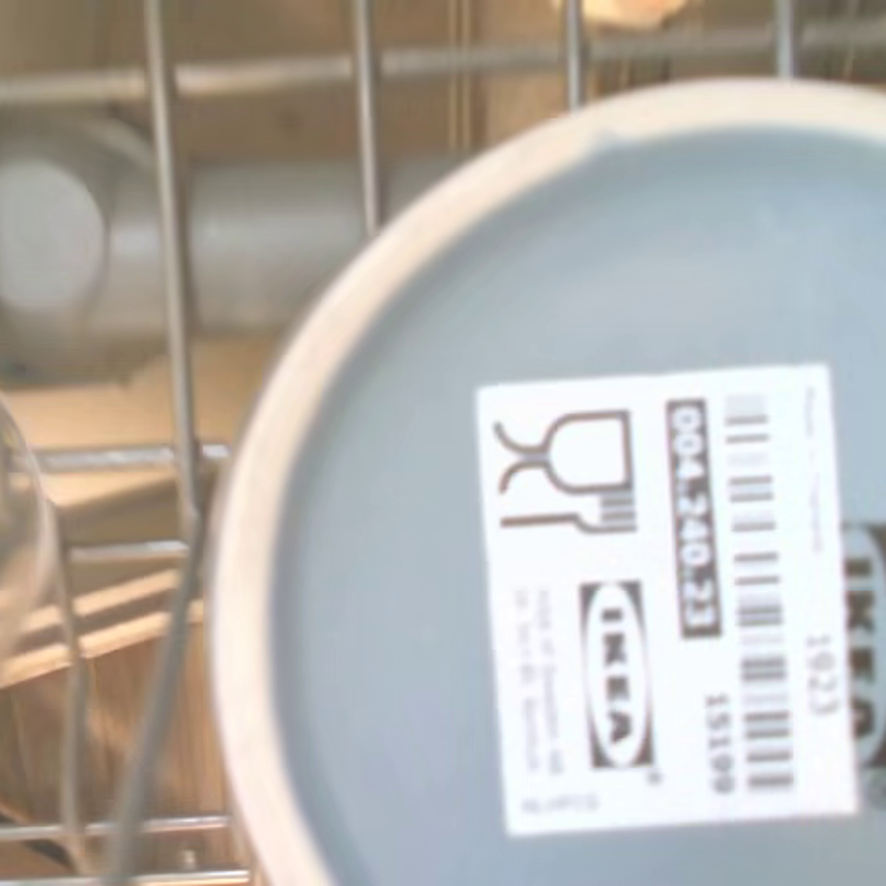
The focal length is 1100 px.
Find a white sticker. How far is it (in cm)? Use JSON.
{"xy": [663, 543], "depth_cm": 9.6}
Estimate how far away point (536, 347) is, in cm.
9.5
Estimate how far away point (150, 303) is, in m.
0.189
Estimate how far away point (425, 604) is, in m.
0.095
